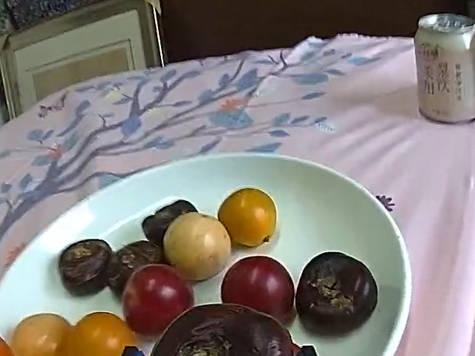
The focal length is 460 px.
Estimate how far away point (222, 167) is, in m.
0.339
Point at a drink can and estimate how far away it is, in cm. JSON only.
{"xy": [447, 41], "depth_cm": 32.6}
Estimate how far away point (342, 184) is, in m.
0.283
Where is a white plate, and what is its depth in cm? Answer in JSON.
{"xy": [323, 211], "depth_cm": 28.8}
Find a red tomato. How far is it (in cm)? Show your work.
Pixel: (158, 292)
Endpoints: (127, 320), (180, 274)
Apparent span = sqrt((180 - 127)^2 + (320 - 274)^2) = 70 px
Actual span ≈ 3.7 cm
Depth = focal length * actual span / apparent span = 460 * 3.7 / 70 = 24.3 cm
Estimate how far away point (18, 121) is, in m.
0.689
